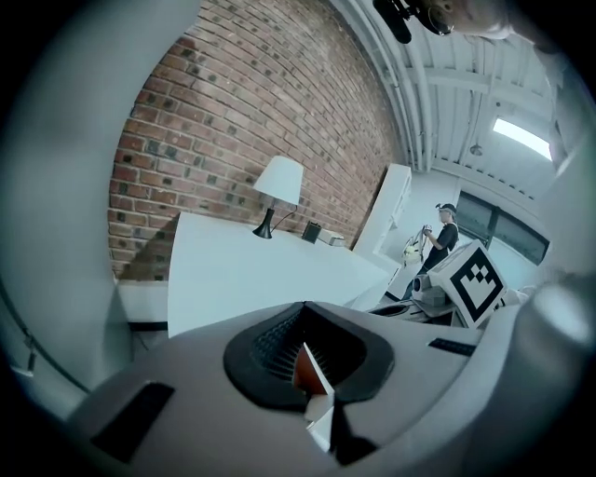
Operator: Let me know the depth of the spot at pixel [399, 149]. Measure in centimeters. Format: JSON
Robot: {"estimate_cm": 170.8}
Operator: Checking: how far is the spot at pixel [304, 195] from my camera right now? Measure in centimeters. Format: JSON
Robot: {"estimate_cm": 92.8}
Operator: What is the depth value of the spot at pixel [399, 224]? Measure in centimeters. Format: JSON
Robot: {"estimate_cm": 231.3}
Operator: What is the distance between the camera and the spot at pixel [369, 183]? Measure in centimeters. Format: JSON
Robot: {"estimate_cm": 145.9}
